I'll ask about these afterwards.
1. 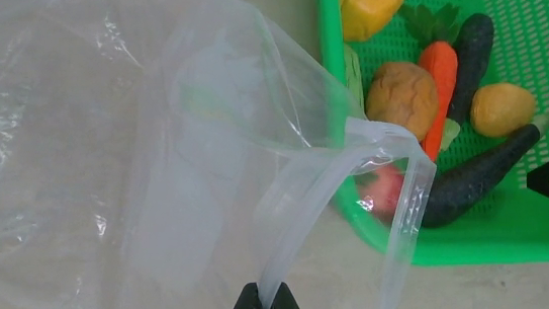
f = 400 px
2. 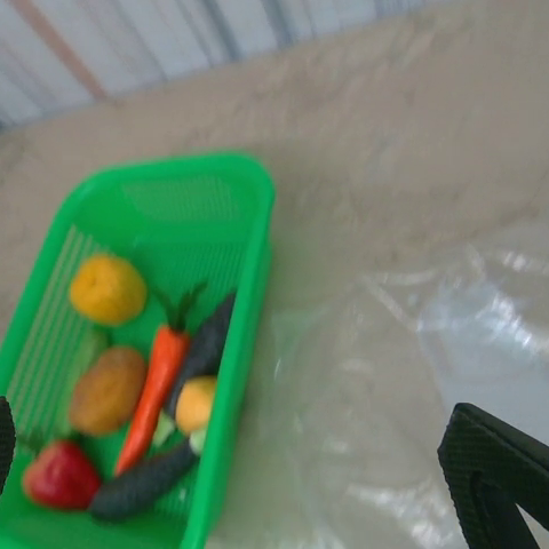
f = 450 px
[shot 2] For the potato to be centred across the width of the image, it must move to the right.
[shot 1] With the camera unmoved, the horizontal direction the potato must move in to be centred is left.
